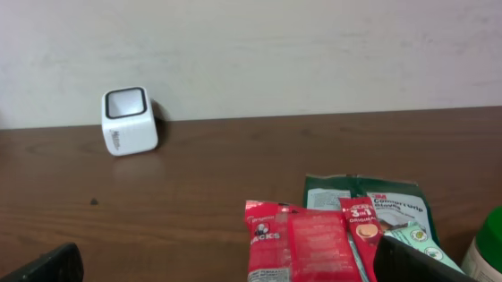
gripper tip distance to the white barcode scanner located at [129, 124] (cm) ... 42.5
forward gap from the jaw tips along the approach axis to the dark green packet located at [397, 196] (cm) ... 22.2
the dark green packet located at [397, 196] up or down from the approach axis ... down
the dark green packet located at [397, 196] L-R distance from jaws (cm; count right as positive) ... 20.5
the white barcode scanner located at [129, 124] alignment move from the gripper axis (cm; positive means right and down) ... (-15.7, 7.5)
